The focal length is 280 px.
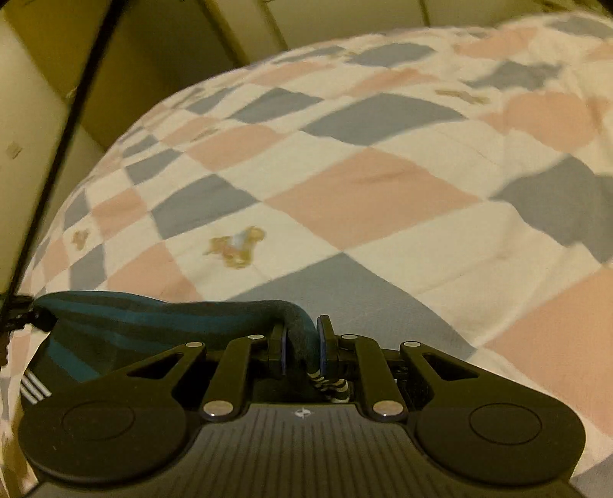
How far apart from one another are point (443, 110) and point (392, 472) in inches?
13.78

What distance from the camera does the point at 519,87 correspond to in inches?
9.66

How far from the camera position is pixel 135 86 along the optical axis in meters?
1.589

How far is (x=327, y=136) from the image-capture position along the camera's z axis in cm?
31.8

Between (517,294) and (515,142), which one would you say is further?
(515,142)

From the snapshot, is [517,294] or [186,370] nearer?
[186,370]

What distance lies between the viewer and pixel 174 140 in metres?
0.525

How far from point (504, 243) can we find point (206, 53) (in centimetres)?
324.0

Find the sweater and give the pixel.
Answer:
[134,322]

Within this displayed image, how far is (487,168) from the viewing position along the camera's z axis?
211mm

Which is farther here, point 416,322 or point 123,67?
point 123,67

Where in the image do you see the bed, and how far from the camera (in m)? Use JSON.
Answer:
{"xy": [383, 192], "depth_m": 0.239}

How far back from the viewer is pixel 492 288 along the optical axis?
160mm

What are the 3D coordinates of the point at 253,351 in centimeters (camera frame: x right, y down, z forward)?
(-1.8, 3.2, 9.4)

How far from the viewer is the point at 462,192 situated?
20.8 cm

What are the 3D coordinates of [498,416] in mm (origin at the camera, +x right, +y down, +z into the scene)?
(43, 35, 46)

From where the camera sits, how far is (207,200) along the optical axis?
0.338 metres

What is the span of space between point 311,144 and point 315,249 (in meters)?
0.156

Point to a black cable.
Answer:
[58, 153]

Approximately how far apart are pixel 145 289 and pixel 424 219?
0.966 feet
